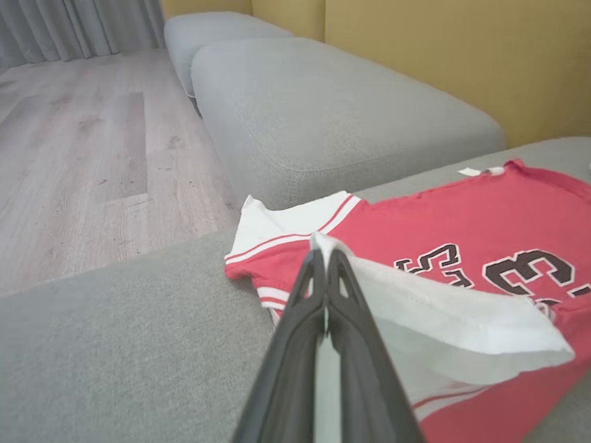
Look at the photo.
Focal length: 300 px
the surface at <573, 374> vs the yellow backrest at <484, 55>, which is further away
The yellow backrest at <484, 55>
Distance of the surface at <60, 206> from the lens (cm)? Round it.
103 cm
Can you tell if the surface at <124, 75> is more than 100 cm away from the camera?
Yes
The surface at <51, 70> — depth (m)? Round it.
2.48 m
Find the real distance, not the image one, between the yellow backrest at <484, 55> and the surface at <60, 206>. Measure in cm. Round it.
131 cm
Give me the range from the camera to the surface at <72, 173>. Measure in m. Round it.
1.19 m
